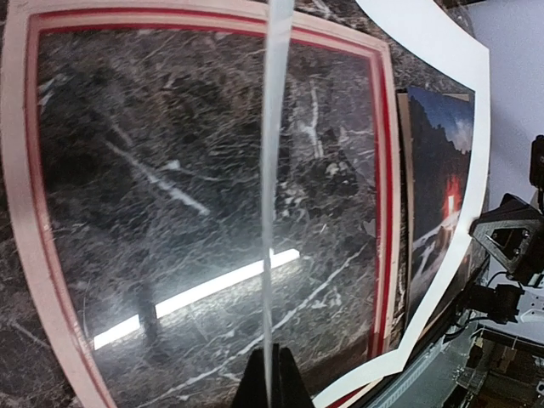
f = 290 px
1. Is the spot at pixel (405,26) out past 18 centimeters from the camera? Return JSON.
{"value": true}
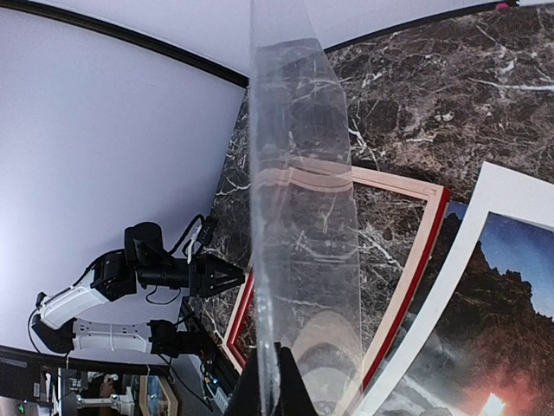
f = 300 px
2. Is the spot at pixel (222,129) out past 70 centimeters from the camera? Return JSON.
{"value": true}
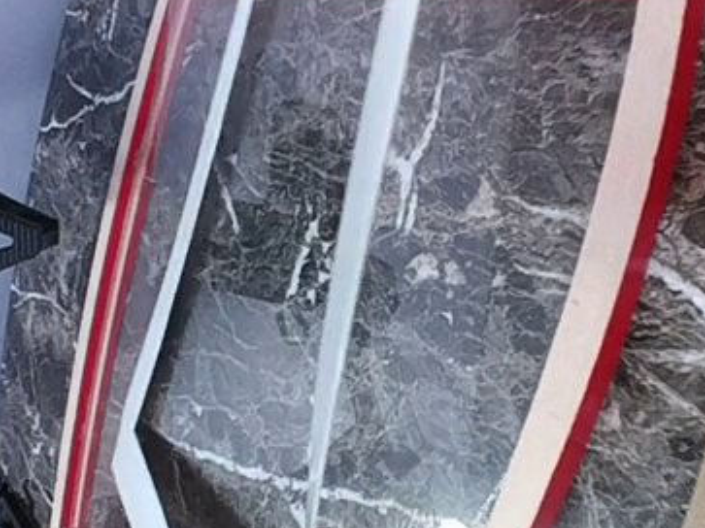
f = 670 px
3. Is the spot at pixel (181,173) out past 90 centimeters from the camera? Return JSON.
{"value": false}
